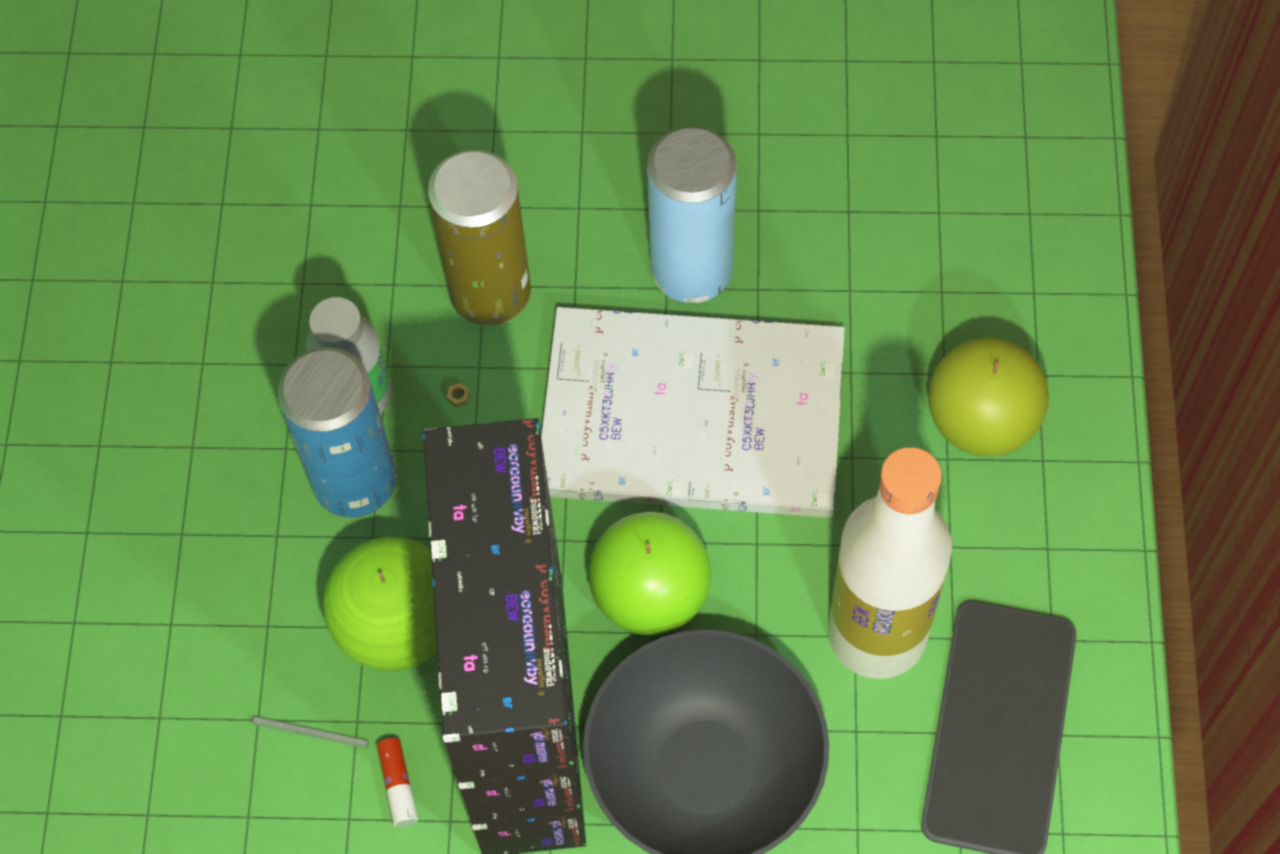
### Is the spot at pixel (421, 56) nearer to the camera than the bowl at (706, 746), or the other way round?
the bowl at (706, 746)

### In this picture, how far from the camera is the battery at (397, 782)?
around 1.31 metres

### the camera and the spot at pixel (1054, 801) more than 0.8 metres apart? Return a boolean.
true

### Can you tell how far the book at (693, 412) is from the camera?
around 1.41 metres

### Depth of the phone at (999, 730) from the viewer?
around 1.32 metres

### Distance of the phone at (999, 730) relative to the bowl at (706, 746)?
around 0.17 metres

